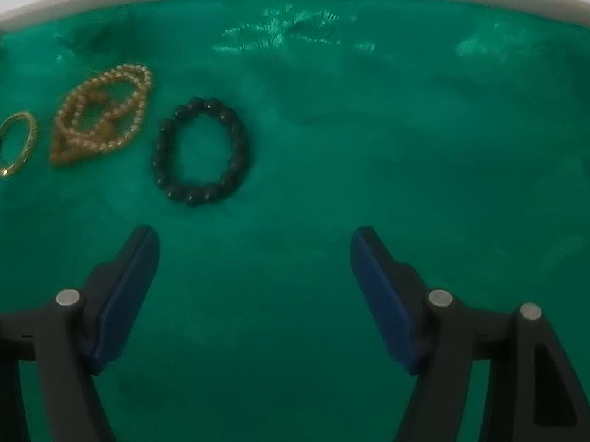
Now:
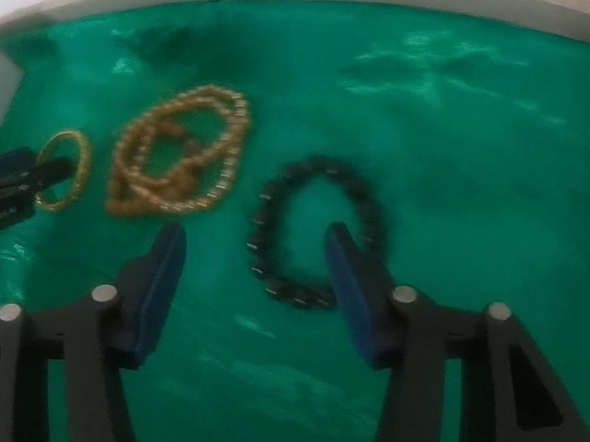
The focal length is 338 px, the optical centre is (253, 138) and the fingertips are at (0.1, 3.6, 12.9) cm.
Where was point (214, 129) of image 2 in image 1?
[128, 92]
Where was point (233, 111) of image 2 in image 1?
[141, 79]
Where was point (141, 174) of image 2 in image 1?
[76, 131]
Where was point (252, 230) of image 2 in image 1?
[154, 152]
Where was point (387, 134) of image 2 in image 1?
[249, 79]
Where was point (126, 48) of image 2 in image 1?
[63, 46]
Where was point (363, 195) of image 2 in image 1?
[232, 121]
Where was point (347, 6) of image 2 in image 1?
out of view
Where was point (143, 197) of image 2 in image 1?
[77, 145]
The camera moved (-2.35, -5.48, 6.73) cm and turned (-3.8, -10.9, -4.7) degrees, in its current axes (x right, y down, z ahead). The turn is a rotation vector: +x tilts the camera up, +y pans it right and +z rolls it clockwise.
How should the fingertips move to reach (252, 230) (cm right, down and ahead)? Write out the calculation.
In image 1: (154, 152)
Lens distortion: small
With the camera's turn undone = (154, 152) rotated by (3.8, 10.9, 4.7) degrees = (221, 124)
Shift in y = 124 - 230 = -106 px
Pixels from centre = 124 - 138 = -14 px
Depth = (focal length · move down - pixels from centre · move ahead) / shift = (338 · (-5.48) - (-14) · 6.73) / (-106) = (-1852.24 - (-94.22)) / (-106) = -1758.02 / (-106) = 16.6 cm
Right of the camera = (x - centre x) · depth / focal length = (252 - 253) · 16.6 / 338 = 0.0 cm
Down from the camera = (y - centre y) · depth / focal length = (230 - 138) · 16.6 / 338 = 4.5 cm
From the fingertips = (right, down, depth) - fingertips = (0.0, 4.5, 16.6) - (0.1, 3.6, 12.9) = (-0.1, 0.9, 3.7) cm
Is that point where the fingertips would close? no
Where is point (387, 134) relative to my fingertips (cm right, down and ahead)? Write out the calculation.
In image 1: (249, 79)
Lens distortion: small
With the camera's turn undone = (249, 79) rotated by (3.8, 10.9, 4.7) degrees = (320, 57)
Shift in y = 57 - 134 = -77 px
Pixels from centre = 57 - 138 = -81 px
Depth = (focal length · move down - pixels from centre · move ahead) / shift = (338 · (-5.48) - (-81) · 6.73) / (-77) = (-1852.24 - (-545.13)) / (-77) = -1307.11 / (-77) = 17.0 cm
Right of the camera ≈ 7.1 cm
Down from the camera ≈ -0.2 cm
From the fingertips = (right, down, depth) - fingertips = (7.1, -0.2, 17.0) - (0.1, 3.6, 12.9) = (7.0, -3.8, 4.1) cm
Is that point where the fingertips would close? no
